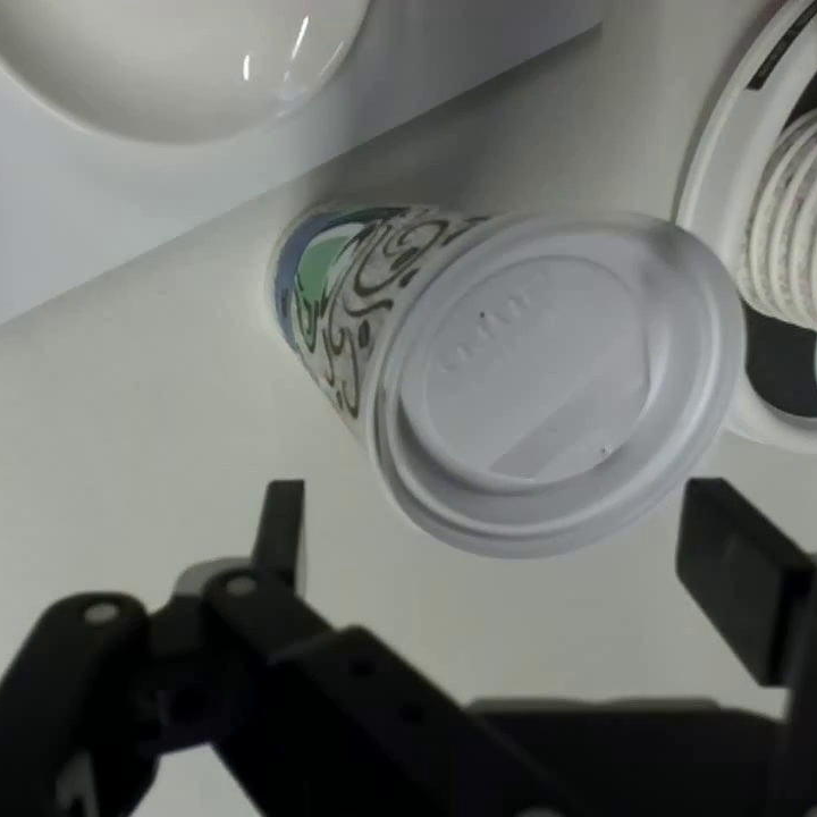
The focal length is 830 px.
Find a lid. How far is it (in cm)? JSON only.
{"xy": [563, 361], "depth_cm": 20.2}
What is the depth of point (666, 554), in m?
0.44
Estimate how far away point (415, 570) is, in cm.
37.2
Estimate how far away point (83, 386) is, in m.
0.28
